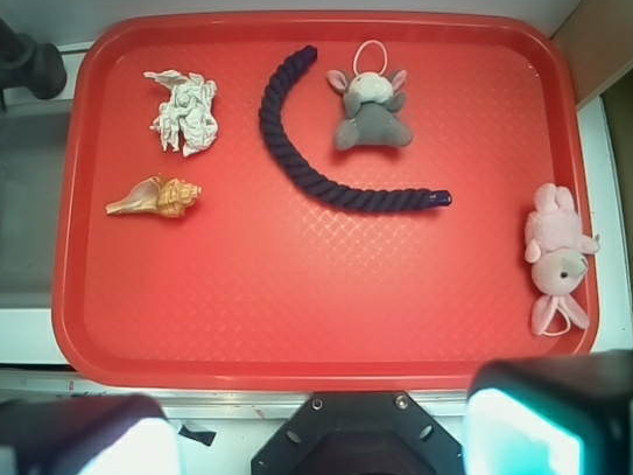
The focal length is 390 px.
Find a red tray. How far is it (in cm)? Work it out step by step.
Location: (322, 327)
Edge pixels: (62, 201), (586, 201)
Size in the image = 586 - 62 = 524 px
Real size ≈ 42.2 cm
Distance from the camera = focal length × real size / size in the image = 390 × 42.2 / 524 = 31.4 cm
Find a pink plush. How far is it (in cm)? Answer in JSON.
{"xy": [557, 257], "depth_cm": 29.0}
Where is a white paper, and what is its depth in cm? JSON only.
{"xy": [184, 113], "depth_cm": 29.4}
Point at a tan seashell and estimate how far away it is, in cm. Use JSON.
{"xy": [155, 196], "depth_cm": 28.6}
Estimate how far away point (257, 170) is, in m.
0.31
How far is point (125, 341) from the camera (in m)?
0.29
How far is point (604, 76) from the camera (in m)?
0.29
